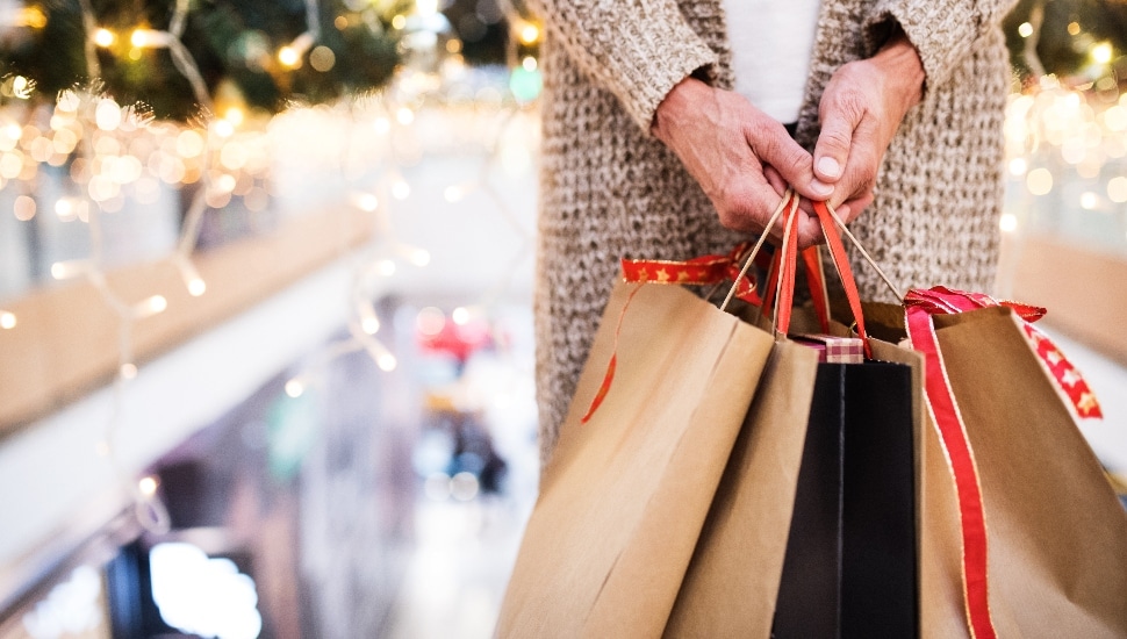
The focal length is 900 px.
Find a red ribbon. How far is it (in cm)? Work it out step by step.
Location: (1036, 339)
Edge pixels: (911, 291), (1102, 411)
Size in pixels = sqrt((1102 - 911)**2 + (411 - 291)**2) = 226 px
Physical size ~ 18.2 cm
Distance from the camera = focal length * physical size / size in pixels = 900 * 18.2 / 226 = 72.5 cm
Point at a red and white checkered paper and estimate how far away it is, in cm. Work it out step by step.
Location: (834, 347)
Edge pixels: (791, 338), (863, 354)
Size in pixels = sqrt((863 - 791)**2 + (354 - 338)**2) = 74 px
Physical size ~ 6.1 cm
Distance from the camera = focal length * physical size / size in pixels = 900 * 6.1 / 74 = 74.2 cm
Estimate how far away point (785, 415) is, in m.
0.701
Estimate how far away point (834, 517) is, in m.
0.702
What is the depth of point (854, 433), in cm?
70.4
